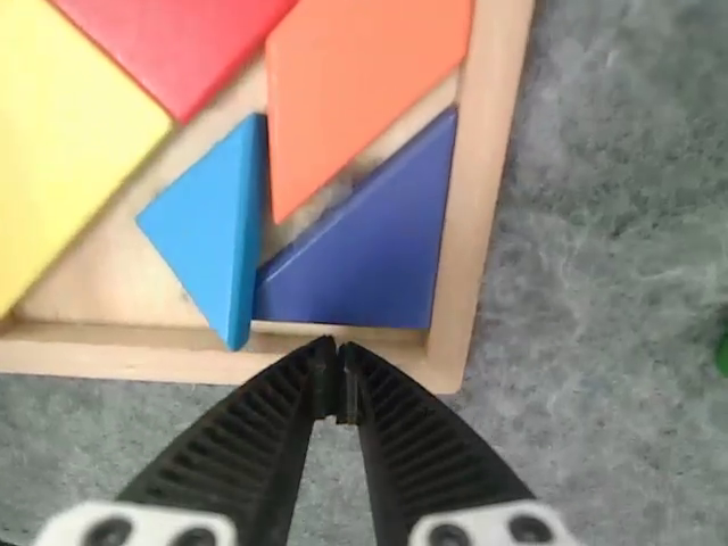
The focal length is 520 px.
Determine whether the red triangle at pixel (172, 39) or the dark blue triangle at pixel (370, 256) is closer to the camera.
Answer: the red triangle
